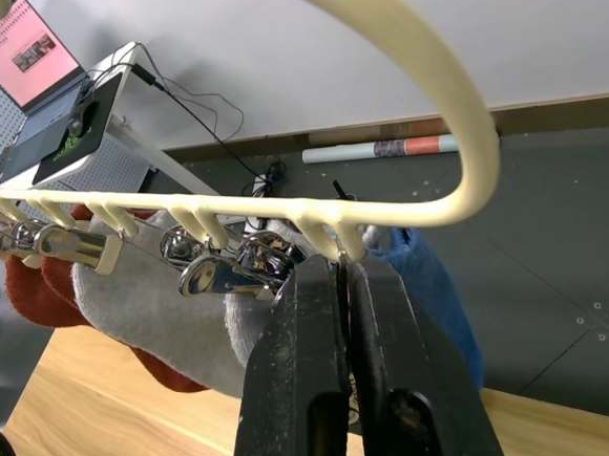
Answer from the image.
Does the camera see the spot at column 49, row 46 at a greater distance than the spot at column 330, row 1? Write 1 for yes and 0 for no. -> 1
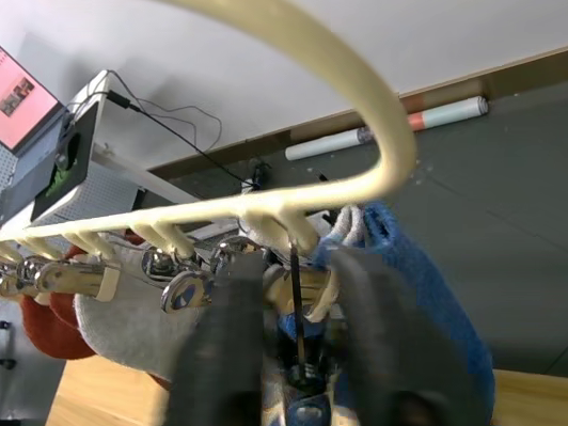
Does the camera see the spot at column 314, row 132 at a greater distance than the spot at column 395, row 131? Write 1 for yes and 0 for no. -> 1
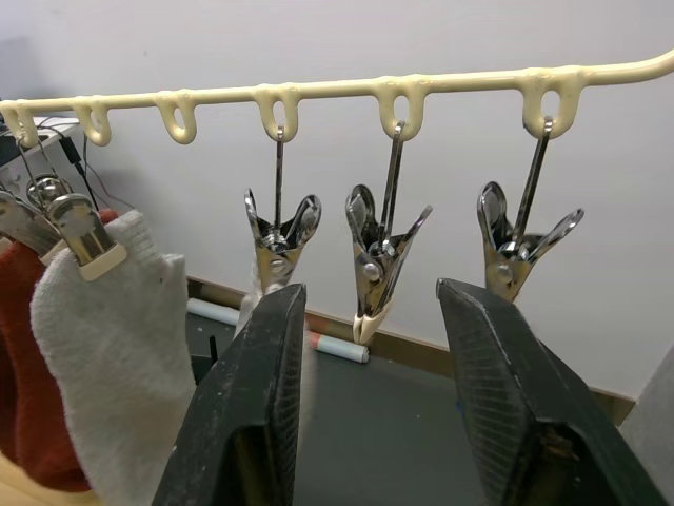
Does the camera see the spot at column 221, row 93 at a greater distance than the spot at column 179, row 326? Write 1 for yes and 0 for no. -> 0
